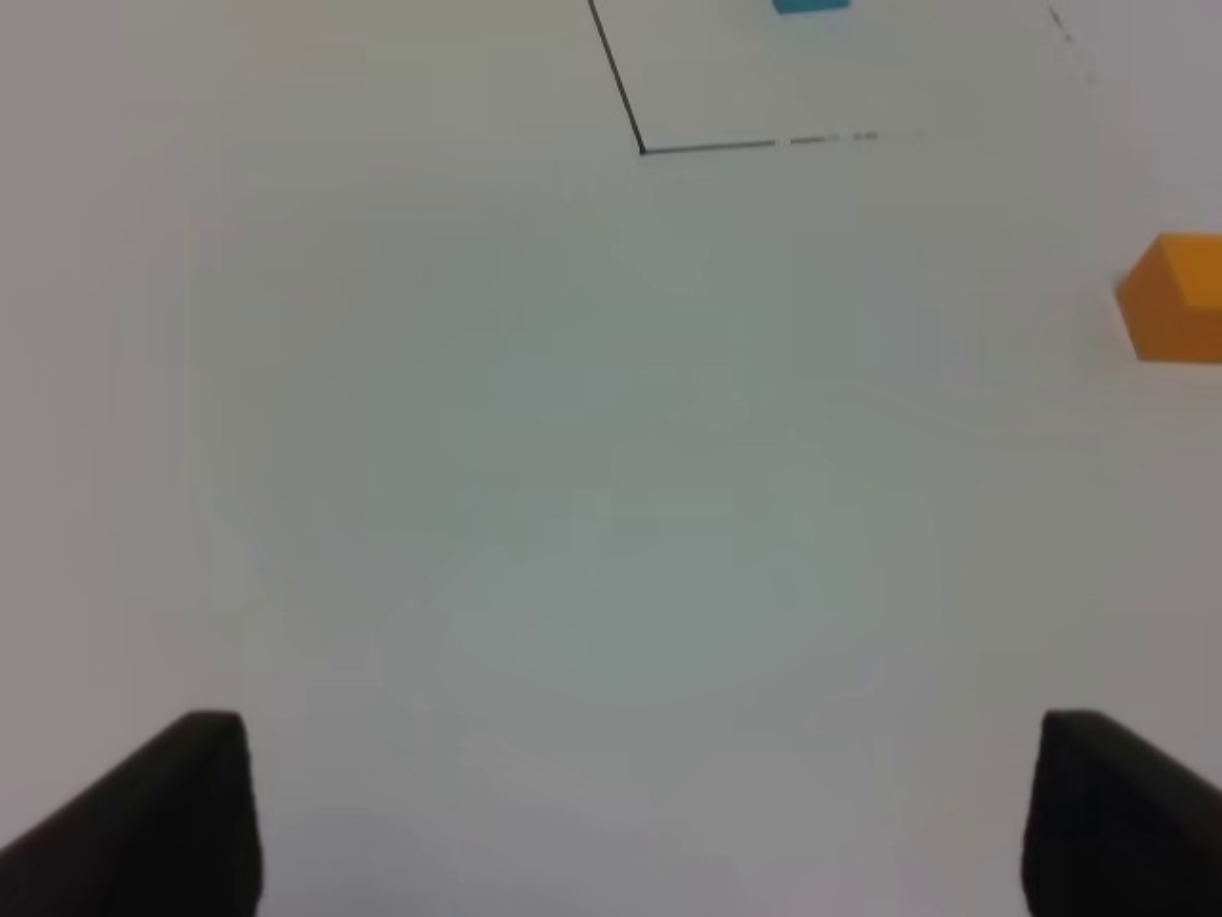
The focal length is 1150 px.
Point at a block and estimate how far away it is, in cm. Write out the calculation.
Position in the image: (1169, 297)
Endpoints: (1169, 235), (1169, 360)
Apparent size = 360 - 235 = 125 px
True size: about 4.9 cm
Distance from the camera = focal length * true size / apparent size = 1150 * 4.9 / 125 = 45.1 cm
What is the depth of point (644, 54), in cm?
52.1
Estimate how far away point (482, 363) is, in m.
0.417
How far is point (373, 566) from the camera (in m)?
0.368
